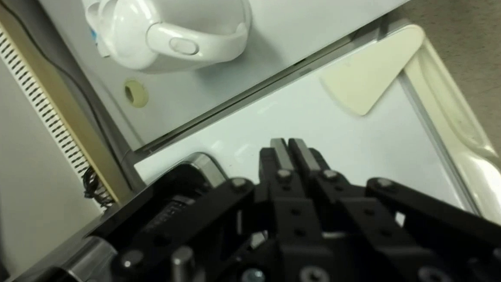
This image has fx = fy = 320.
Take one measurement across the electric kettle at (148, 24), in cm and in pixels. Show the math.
Actual span ~ 26.9 cm
Edge pixels: (92, 30), (250, 15)
Apparent span = sqrt((250 - 92)**2 + (30 - 15)**2) = 159 px
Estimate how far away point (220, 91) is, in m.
0.672
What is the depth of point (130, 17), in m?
0.414
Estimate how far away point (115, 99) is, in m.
0.821
